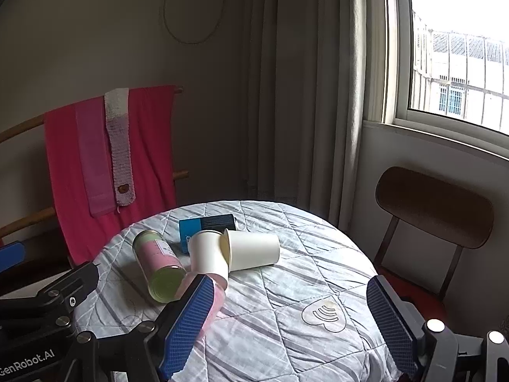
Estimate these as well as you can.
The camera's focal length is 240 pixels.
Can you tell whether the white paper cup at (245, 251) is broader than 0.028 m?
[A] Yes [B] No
[A] Yes

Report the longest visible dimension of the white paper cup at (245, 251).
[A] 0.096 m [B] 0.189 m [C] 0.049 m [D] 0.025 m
[A] 0.096 m

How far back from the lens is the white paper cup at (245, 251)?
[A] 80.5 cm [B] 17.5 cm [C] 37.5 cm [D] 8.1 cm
[C] 37.5 cm

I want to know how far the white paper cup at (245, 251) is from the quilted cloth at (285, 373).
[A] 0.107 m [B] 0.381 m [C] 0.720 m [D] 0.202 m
[D] 0.202 m

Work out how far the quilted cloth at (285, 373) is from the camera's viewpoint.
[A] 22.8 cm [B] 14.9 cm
[A] 22.8 cm

